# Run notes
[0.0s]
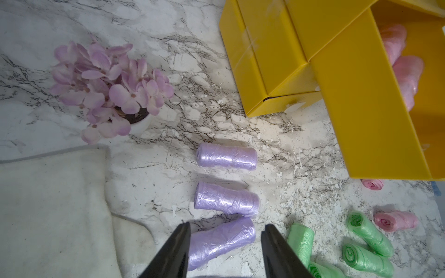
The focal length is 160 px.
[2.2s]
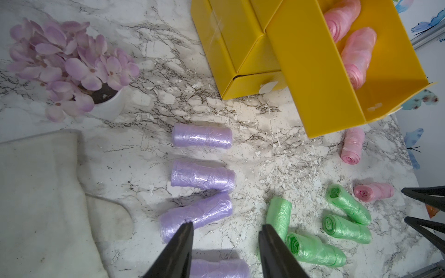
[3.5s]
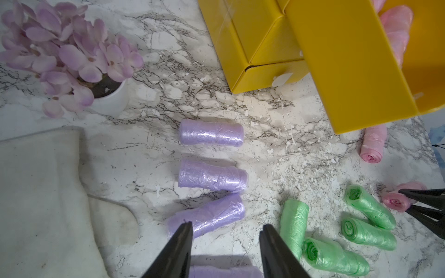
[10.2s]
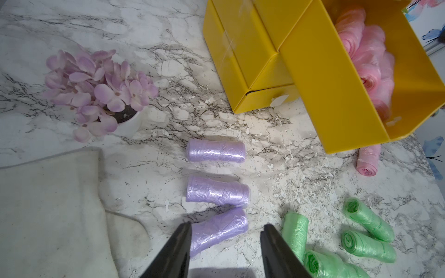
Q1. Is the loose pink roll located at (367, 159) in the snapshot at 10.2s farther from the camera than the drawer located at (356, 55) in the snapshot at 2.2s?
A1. yes

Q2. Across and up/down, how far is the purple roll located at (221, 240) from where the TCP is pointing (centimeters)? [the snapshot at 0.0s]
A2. 0.4 centimetres to the left and 12.4 centimetres down

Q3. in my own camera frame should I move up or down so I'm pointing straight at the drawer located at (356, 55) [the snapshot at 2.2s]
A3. up

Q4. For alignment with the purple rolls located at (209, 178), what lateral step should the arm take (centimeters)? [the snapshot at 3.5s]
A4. 2.0 centimetres to the left

